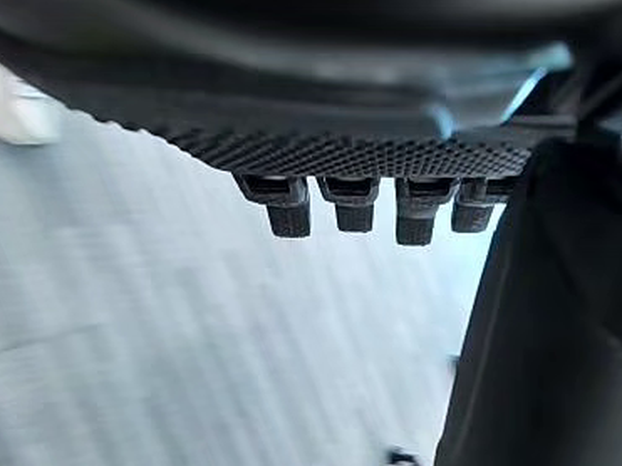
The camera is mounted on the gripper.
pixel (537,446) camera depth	44 mm.
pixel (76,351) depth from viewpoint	820 mm.
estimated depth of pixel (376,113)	52 mm.
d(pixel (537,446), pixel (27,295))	875 mm.
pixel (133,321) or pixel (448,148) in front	Pixel (448,148).
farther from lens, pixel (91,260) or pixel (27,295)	Pixel (91,260).
